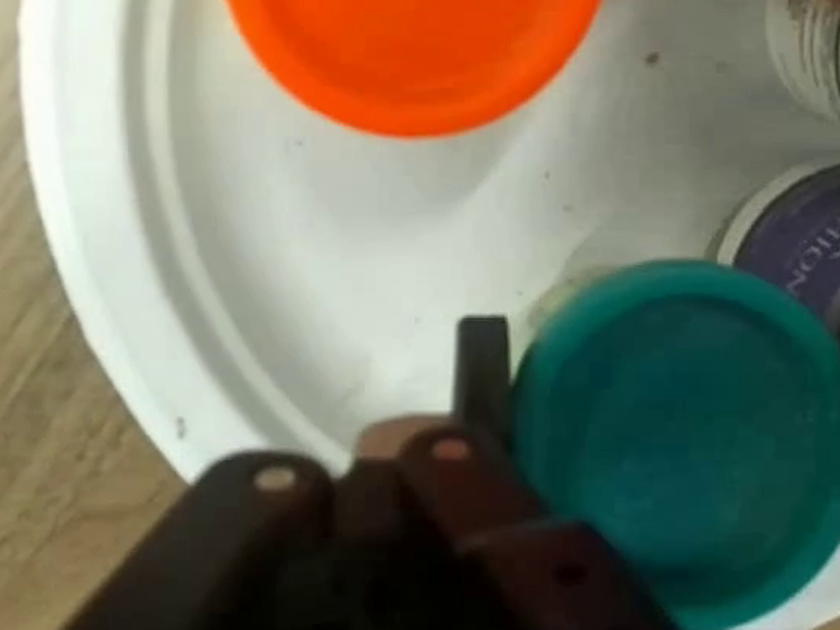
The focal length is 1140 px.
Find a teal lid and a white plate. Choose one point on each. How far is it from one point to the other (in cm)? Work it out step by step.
Teal lid: at (683, 389), depth ≈ 16.3 cm
White plate: at (281, 248), depth ≈ 21.5 cm
Gap across the image ≈ 6.9 cm
Depth gap = 21.5 − 16.3 = 5.2 cm
Straight-line distance = √(gap across the image² + depth gap²) = √(6.9² + 5.2²) = 8.6 cm
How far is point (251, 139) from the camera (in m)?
0.21
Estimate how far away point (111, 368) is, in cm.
20.0
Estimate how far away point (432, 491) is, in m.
0.12
